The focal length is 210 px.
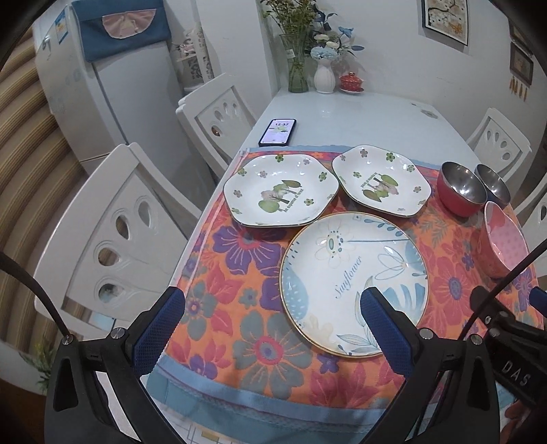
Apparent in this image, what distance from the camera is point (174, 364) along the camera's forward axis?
0.687 feet

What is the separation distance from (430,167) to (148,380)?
0.695 meters

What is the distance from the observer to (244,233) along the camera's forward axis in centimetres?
33.2

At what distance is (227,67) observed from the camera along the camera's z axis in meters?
0.674

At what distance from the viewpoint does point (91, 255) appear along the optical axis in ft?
0.812

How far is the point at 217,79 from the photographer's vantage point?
543 mm

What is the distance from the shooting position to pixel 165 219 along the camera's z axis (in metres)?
0.418

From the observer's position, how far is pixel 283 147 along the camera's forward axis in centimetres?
47.7

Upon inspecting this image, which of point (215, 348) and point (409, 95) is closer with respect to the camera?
point (215, 348)

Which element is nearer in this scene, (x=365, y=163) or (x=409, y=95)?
(x=365, y=163)

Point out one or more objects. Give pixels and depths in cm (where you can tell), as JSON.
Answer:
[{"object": "fridge", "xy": [103, 85]}, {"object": "phone", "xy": [278, 132], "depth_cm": 53.3}, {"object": "red lidded cup", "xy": [351, 82], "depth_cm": 69.0}, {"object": "pale table", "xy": [359, 113], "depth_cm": 60.2}]

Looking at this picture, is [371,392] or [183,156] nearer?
[371,392]

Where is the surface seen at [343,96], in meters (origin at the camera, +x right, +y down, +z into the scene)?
(0.304, -0.559, 0.726)

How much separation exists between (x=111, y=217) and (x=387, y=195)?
1.640 feet

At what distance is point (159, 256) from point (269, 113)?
22.74 inches

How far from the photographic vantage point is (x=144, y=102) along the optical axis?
722mm

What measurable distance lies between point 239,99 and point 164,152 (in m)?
0.530

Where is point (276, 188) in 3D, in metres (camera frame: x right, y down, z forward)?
(0.009, -0.074, 0.384)
